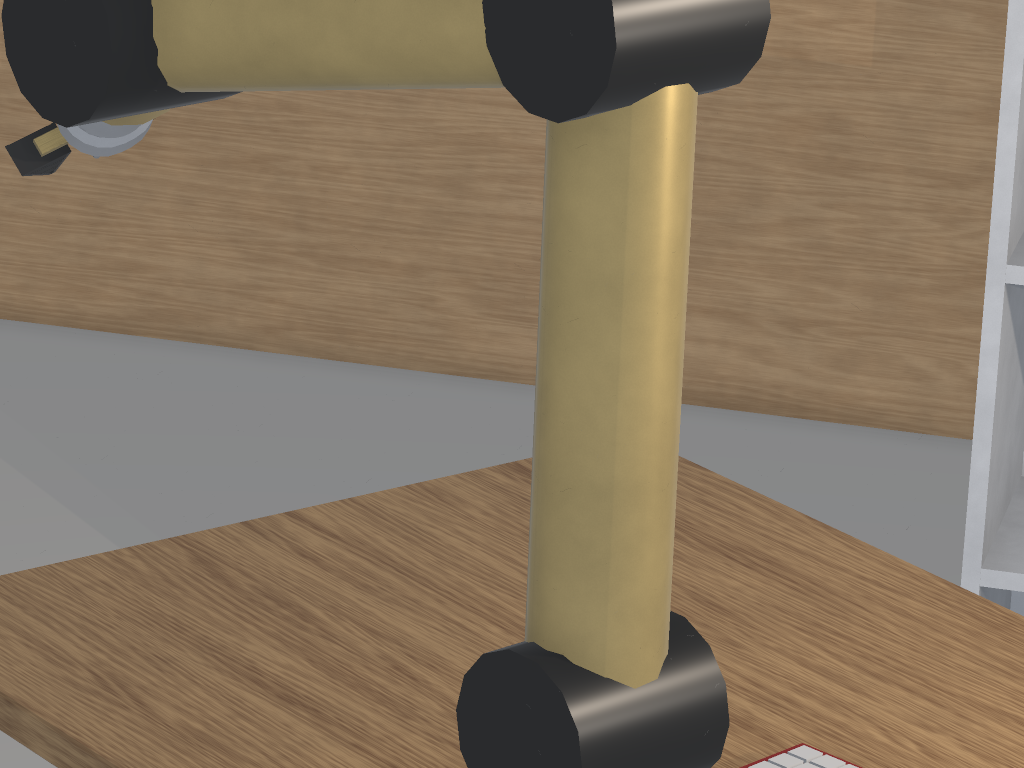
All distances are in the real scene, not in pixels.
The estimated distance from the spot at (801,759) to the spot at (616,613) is 0.3 m.
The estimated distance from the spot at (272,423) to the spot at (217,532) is 2.3 m.
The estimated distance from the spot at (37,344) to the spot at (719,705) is 3.2 m.
